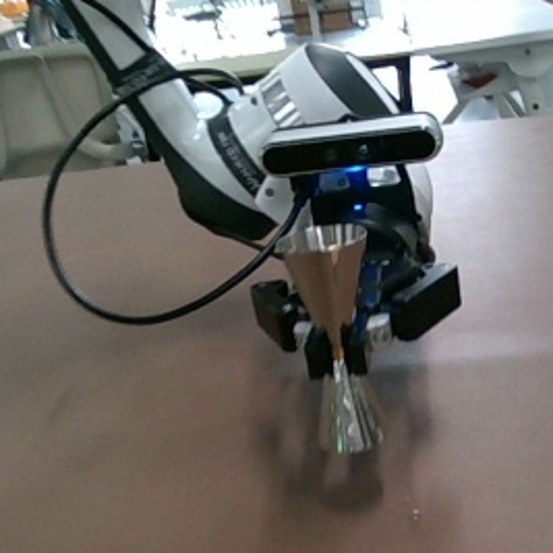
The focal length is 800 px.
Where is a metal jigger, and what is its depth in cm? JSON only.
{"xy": [322, 255], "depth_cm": 41.3}
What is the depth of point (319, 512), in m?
0.47
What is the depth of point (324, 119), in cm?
52.4
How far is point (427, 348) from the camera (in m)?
0.63
